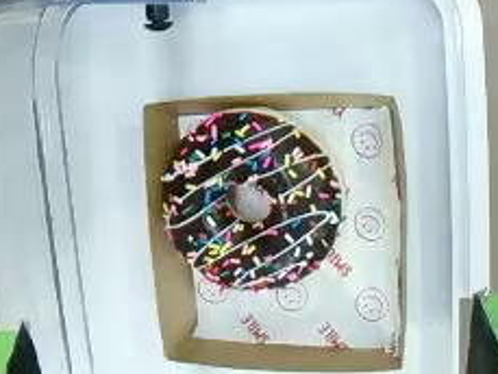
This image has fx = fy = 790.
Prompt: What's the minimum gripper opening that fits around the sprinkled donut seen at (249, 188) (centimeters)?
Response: Roughly 9.0 centimeters.

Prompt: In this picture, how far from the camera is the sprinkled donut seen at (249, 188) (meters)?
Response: Roughly 0.380 meters.

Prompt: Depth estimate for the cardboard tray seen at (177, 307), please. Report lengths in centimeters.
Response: Roughly 42.0 centimeters.

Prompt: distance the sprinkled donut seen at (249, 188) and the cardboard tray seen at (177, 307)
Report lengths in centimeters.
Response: Roughly 9.1 centimeters.

